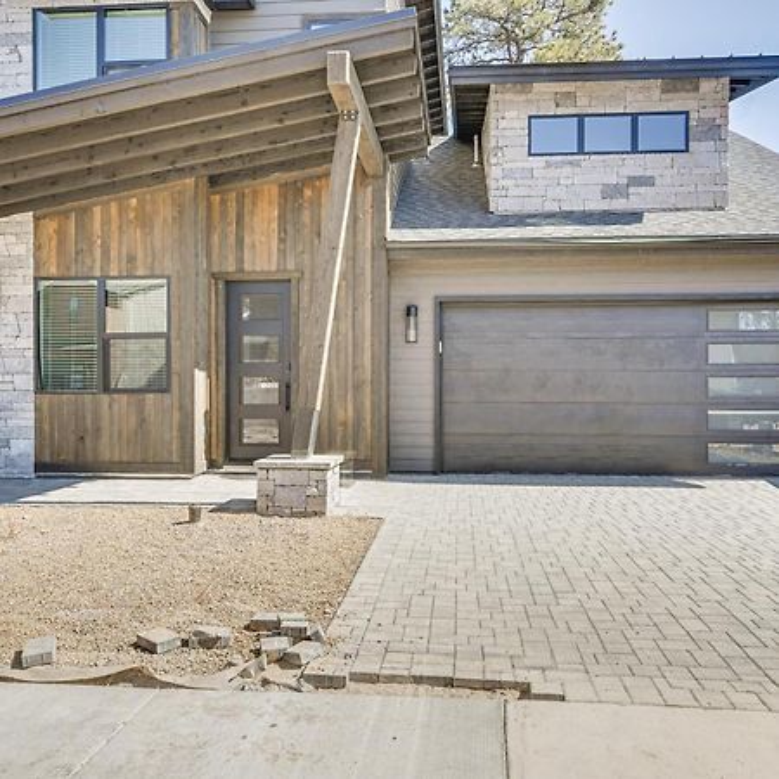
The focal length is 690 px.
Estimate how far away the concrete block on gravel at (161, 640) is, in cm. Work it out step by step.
Opposite edges: (137, 646), (180, 636)
Physical size ≈ 20.6 cm
Apparent size = √((180 − 137)² + (646 − 636)²) = 44 px
Depth = focal length × physical size / apparent size = 690 × 20.6 / 44 = 323.0 cm
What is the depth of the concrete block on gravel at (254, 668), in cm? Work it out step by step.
Opposite edges: (239, 676), (266, 657)
Physical size ≈ 14.4 cm
Apparent size = √((266 − 239)² + (676 − 657)²) = 33 px
Depth = focal length × physical size / apparent size = 690 × 14.4 / 33 = 301.1 cm
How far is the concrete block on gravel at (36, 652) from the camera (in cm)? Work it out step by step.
Opposite edges: (20, 652), (56, 652)
Physical size ≈ 15.7 cm
Apparent size = 56 − 20 = 36 px
Depth = focal length × physical size / apparent size = 690 × 15.7 / 36 = 300.9 cm
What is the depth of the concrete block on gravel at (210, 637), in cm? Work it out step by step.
Opposite edges: (189, 635), (232, 639)
Physical size ≈ 20.1 cm
Apparent size = √((232 − 189)² + (639 − 635)²) = 43 px
Depth = focal length × physical size / apparent size = 690 × 20.1 / 43 = 322.5 cm
